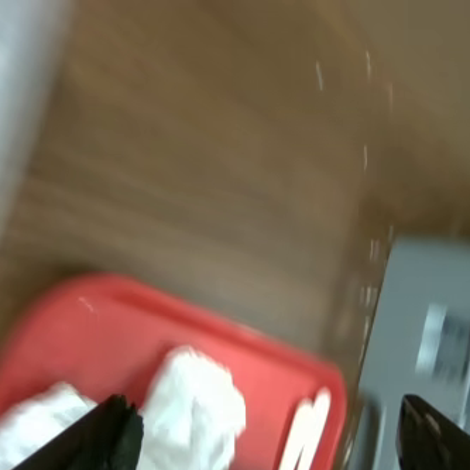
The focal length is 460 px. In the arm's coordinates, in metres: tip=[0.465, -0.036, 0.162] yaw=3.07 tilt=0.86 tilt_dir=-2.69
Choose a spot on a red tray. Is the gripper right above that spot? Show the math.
Red tray: at (93, 339)
Spot straight below the gripper: (6, 306)
Error right in the picture ≈ 0.042 m
Error up in the picture ≈ -0.023 m
Picture right, in the arm's axes = (cos(yaw), sin(yaw)) = (cos(3.07), sin(3.07)) = (-0.997, 0.072)
Picture up, in the arm's axes = (-sin(yaw), cos(yaw)) = (-0.072, -0.997)
Move = error right · picture right + error up · picture up = 0.042 · (-0.997, 0.072) + (-0.023) · (-0.072, -0.997) = (-0.040, 0.026) m
Target = tip + move = (0.465, -0.036) + (-0.040, 0.026) = (0.425, -0.010) m
Distance to move = √((-0.040)² + 0.026²) = 0.048 m
Lined up (within 0.02 m)? 0.048 ≥ 0.02, so no
